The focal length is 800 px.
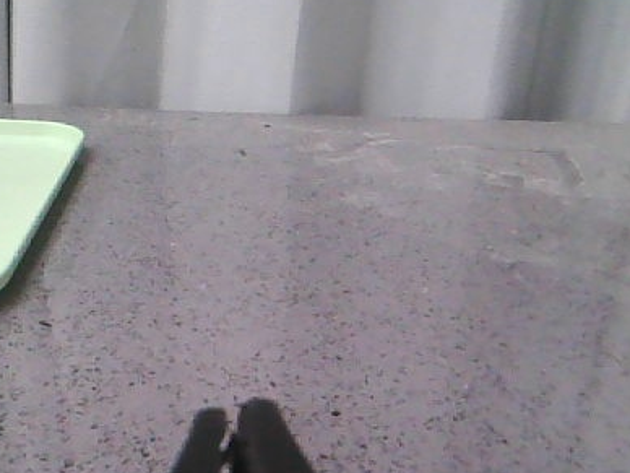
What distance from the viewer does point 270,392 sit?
286 millimetres

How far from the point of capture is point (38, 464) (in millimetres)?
239

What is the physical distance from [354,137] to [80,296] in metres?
0.304

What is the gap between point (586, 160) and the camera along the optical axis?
57.9 cm

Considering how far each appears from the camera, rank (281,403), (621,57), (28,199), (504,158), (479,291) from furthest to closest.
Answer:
(621,57)
(504,158)
(28,199)
(479,291)
(281,403)

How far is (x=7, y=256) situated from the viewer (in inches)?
13.44

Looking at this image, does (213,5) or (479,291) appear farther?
(213,5)

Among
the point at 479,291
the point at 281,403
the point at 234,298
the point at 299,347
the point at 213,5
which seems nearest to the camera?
the point at 281,403

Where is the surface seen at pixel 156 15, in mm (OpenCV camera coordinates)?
(-123, -172, 618)

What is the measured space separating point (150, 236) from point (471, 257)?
0.532 feet

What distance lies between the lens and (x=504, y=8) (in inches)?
25.10

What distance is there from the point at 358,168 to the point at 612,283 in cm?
18.7

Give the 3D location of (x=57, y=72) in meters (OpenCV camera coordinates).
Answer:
(-0.205, -0.131, 0.623)

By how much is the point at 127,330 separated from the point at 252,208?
151mm

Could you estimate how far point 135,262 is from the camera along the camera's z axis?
375mm

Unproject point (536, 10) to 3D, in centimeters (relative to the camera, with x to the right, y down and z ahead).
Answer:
(17.1, -17.6, 65.4)

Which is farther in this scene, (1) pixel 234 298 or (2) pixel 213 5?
(2) pixel 213 5

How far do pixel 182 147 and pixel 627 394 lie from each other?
13.25 inches

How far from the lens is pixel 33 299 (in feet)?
1.094

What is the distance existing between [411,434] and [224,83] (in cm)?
42.9

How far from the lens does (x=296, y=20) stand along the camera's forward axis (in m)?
0.621

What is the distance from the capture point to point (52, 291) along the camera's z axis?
13.43 inches
